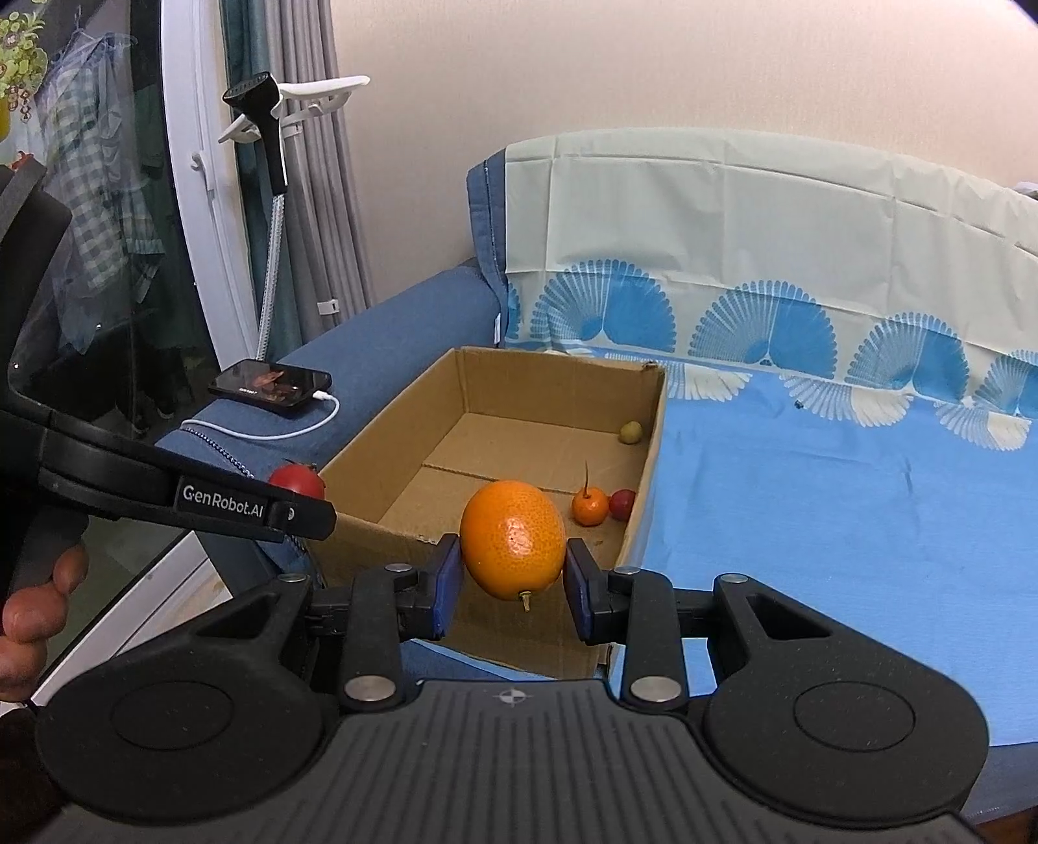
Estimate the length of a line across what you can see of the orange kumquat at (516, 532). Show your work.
Real size ≈ 3.4 cm
Opposite edges: (490, 595), (535, 486)
Size in pixels = sqrt((535 - 490)^2 + (595 - 486)^2) = 118 px
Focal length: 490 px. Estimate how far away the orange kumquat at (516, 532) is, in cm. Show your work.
Distance from the camera = focal length * real size / size in pixels = 490 * 3.4 / 118 = 14.1 cm
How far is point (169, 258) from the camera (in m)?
0.978
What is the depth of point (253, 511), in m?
0.135
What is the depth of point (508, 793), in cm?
4.0
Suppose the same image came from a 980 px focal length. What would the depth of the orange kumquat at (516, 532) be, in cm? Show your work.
Distance from the camera = focal length * real size / size in pixels = 980 * 3.4 / 118 = 28.2 cm
